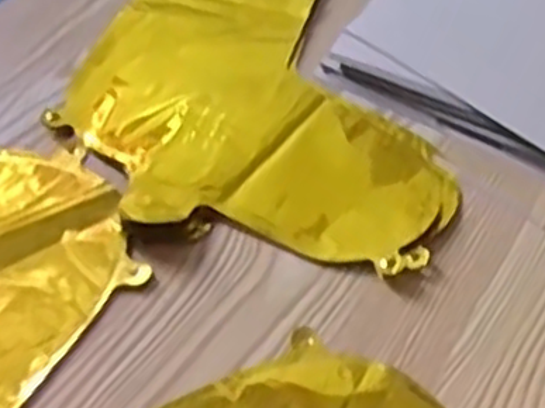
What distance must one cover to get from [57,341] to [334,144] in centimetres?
20.6

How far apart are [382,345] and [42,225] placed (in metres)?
0.199

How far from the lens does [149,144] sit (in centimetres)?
56.8

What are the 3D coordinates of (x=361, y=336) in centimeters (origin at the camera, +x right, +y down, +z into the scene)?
(4.6, 6.9, 47.4)

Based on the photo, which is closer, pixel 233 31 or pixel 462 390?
pixel 462 390

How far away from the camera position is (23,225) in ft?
1.700

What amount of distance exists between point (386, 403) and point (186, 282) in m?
0.129

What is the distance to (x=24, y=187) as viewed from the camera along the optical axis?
1.821 feet

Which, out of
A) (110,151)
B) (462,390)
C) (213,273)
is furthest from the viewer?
(110,151)

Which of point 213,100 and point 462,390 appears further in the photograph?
point 213,100

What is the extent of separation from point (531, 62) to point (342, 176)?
0.548 feet

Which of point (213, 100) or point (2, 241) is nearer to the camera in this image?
point (2, 241)

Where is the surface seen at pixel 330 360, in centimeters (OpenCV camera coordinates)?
(2.9, 7.9, 46.4)

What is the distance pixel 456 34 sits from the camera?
2.044ft

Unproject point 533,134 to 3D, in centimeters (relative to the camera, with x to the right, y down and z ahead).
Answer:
(16.6, -4.5, 57.4)

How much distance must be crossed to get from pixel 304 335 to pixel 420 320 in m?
0.062

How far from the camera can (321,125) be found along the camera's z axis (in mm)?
582

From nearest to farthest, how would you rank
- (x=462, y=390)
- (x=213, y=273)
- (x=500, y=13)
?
(x=462, y=390), (x=213, y=273), (x=500, y=13)

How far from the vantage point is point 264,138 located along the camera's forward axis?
0.570 meters

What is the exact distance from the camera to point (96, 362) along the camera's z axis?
1.527 ft

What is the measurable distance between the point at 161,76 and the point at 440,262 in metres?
0.233

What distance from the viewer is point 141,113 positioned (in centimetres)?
58.6

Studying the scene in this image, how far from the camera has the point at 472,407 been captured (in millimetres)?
446
